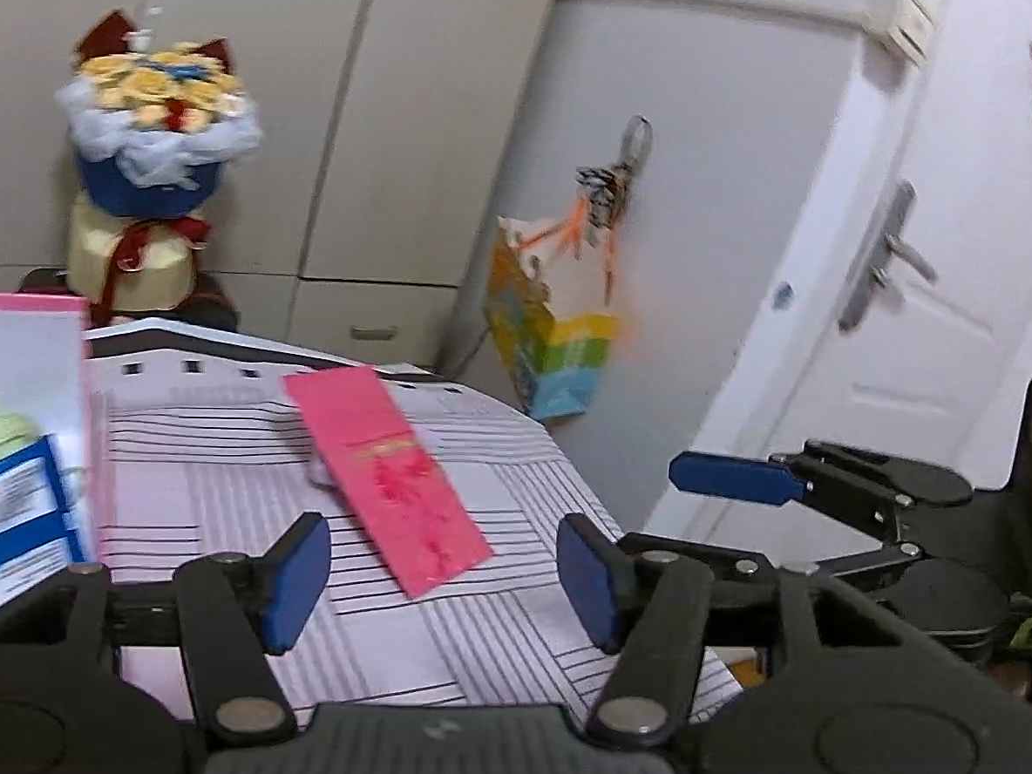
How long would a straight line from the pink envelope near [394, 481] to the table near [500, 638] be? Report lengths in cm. approximately 13.1 cm
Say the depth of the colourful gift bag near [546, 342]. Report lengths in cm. approximately 87.4 cm
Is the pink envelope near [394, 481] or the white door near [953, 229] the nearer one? the pink envelope
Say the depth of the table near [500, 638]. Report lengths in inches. approximately 15.3 in
